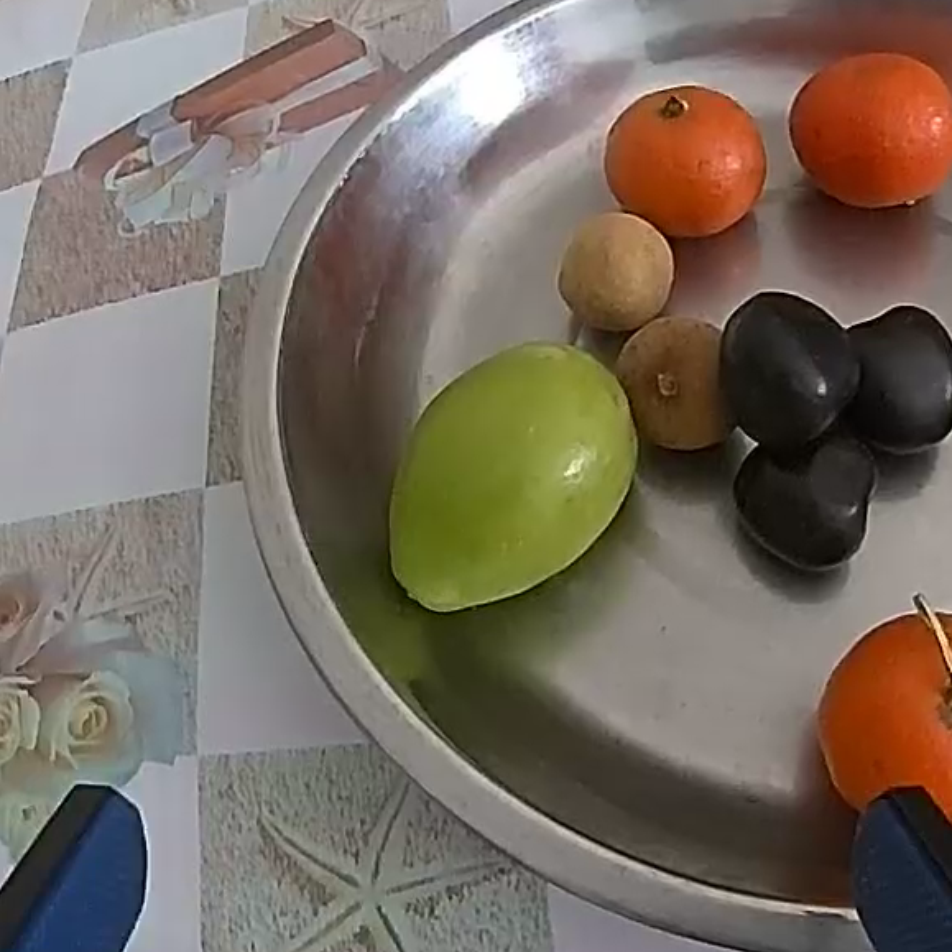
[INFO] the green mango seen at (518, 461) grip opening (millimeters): 49
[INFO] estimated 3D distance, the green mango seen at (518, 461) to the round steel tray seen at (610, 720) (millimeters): 51
